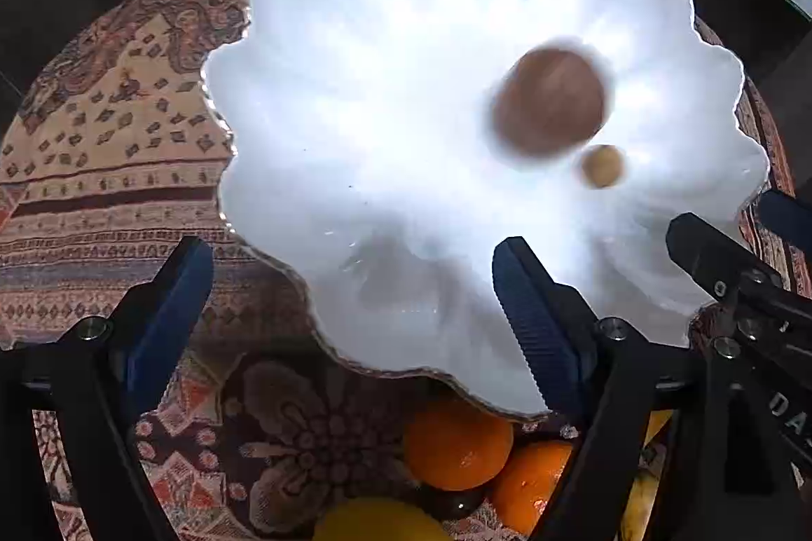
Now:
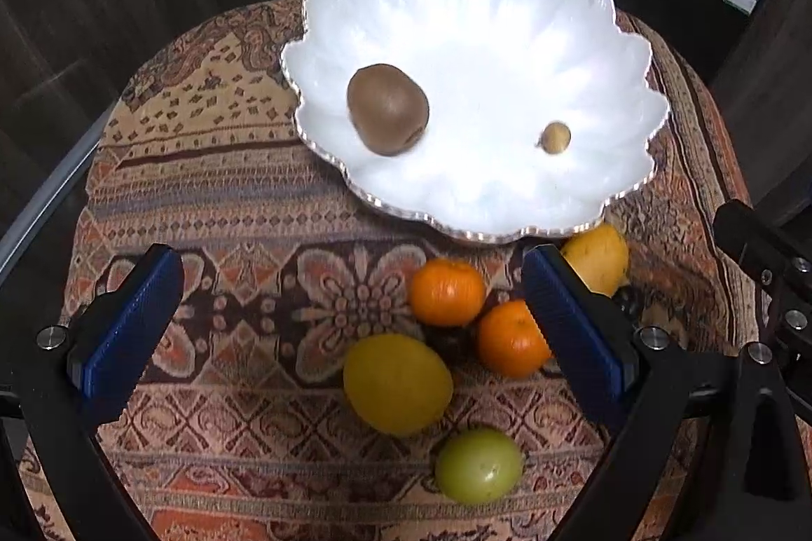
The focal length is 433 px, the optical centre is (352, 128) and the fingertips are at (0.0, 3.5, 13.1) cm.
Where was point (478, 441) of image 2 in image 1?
out of view
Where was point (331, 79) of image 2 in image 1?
[285, 96]
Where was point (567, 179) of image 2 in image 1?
[626, 255]
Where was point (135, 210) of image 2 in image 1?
[33, 281]
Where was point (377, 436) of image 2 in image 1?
out of view
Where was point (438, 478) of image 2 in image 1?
out of view
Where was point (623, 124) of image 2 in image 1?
[701, 169]
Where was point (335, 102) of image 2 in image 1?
[289, 132]
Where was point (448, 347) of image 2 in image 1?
[454, 510]
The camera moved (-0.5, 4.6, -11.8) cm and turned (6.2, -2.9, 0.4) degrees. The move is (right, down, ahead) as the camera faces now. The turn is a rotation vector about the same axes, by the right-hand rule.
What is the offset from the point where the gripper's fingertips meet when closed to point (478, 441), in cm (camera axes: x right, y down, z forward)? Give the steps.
In image 1: out of view, so can't triangulate
Depth ≈ 17.5 cm
Right of the camera ≈ 6.6 cm
Down from the camera ≈ 16.4 cm
From the fingertips = (right, down, depth) - fingertips = (6.6, 16.4, 17.5) - (0.0, 3.5, 13.1) = (6.6, 12.9, 4.4) cm
Between the fingers? no
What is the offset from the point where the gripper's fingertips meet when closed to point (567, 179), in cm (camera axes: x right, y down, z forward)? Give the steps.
In image 1: (626, 255)
Lens distortion: too large to triangulate
Depth ≈ 28.4 cm
Right of the camera ≈ 15.6 cm
Down from the camera ≈ 3.7 cm
From the fingertips = (right, down, depth) - fingertips = (15.6, 3.7, 28.4) - (0.0, 3.5, 13.1) = (15.6, 0.2, 15.3) cm
Between the fingers? no
